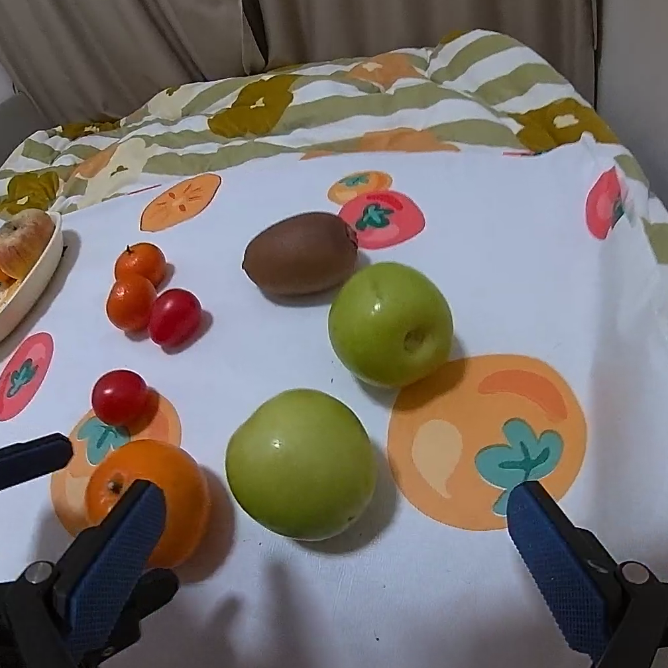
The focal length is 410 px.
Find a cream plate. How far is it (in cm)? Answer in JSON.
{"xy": [38, 278], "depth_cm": 29.2}
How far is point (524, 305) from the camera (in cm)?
19.6
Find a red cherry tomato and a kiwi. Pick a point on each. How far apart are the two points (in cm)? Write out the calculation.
Red cherry tomato: pixel (175, 315), depth ≈ 22.0 cm
Kiwi: pixel (301, 262), depth ≈ 20.8 cm
Gap across the image ≈ 7.8 cm
Depth gap = 22.0 - 20.8 = 1.2 cm
Total distance = √(gap across the image² + depth gap²) = √(7.8² + 1.2²) = 7.9 cm
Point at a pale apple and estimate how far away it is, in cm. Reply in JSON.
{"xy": [24, 241], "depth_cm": 28.9}
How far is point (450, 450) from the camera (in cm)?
16.5
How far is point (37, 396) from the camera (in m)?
0.244
